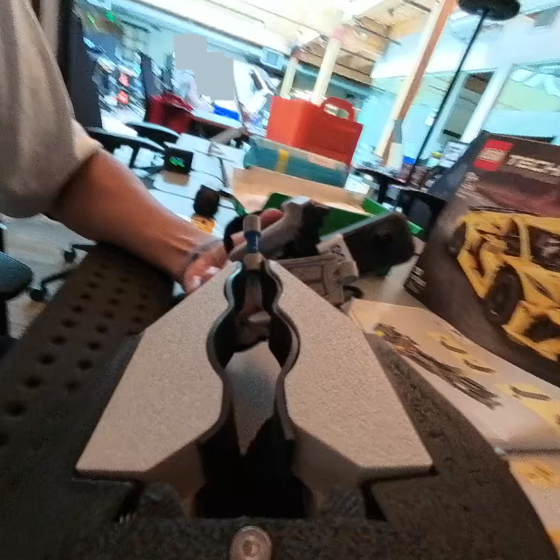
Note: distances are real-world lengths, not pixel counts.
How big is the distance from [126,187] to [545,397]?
1.618 feet

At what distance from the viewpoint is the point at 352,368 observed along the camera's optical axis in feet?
0.279

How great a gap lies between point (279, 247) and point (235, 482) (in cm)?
14.8

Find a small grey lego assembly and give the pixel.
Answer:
(248,306)

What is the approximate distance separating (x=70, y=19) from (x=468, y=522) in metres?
0.743

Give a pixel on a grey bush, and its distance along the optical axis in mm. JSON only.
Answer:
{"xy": [252, 242], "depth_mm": 140}

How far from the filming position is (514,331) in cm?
47.4

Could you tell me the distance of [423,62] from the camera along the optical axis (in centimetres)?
502.3

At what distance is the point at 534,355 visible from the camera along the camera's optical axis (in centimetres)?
44.9

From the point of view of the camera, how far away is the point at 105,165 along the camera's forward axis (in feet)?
1.271

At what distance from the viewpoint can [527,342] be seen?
459mm

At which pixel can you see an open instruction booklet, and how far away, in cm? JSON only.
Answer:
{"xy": [523, 431], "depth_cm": 32.2}

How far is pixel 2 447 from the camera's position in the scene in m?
0.163

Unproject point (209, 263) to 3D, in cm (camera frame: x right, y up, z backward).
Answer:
(-6.7, 1.4, -33.0)

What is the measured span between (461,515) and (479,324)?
0.523 m

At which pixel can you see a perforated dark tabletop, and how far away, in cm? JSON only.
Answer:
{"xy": [52, 348], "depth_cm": 23.1}

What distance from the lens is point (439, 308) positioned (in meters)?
0.579

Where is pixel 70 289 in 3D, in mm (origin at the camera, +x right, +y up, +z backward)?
(-183, -10, -299)
